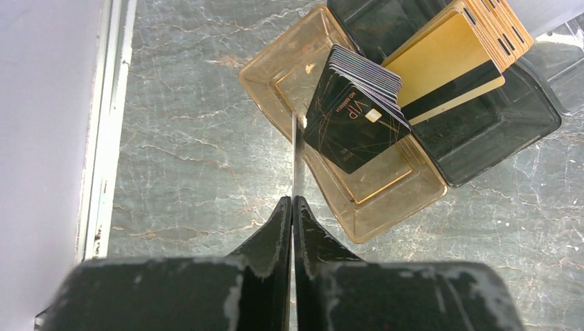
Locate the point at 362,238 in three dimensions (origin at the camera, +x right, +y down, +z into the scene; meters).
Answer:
(0.050, 0.055, 0.227)

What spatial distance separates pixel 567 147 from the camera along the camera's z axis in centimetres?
25.0

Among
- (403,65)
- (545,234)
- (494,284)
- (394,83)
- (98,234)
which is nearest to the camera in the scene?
(494,284)

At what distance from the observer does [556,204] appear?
0.26 m

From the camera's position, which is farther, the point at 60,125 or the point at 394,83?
the point at 60,125

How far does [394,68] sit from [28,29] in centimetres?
33.9

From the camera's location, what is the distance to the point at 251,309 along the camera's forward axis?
0.04m

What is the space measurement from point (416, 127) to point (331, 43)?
0.11m

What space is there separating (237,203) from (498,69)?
24.6 cm

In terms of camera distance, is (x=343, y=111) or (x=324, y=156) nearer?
(x=343, y=111)

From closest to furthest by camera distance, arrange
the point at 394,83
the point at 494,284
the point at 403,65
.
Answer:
1. the point at 494,284
2. the point at 394,83
3. the point at 403,65

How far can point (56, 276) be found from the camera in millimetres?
400

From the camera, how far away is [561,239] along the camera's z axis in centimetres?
26.3

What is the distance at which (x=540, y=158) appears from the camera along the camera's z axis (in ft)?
0.83

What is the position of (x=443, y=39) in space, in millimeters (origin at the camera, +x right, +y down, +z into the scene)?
(99, -85, 199)

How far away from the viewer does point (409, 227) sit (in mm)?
284

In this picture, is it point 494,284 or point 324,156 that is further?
point 324,156

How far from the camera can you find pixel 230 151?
30.2 centimetres

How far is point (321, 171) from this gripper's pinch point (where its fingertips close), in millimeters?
135

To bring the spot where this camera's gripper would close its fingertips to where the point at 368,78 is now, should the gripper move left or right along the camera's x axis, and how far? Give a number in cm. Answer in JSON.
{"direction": "right", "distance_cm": 5.2}

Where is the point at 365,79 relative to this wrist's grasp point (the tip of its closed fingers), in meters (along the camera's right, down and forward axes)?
(0.050, -0.079, 0.057)

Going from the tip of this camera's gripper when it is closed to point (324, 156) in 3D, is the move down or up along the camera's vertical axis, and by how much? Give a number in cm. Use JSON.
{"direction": "up", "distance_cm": 2.8}

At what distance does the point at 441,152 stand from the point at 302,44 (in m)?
0.16

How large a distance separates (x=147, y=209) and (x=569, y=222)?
41.2 centimetres

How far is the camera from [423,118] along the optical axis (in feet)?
0.79

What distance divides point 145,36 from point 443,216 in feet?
1.11

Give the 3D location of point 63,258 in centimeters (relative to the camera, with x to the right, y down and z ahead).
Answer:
(-31.7, 12.6, 40.1)
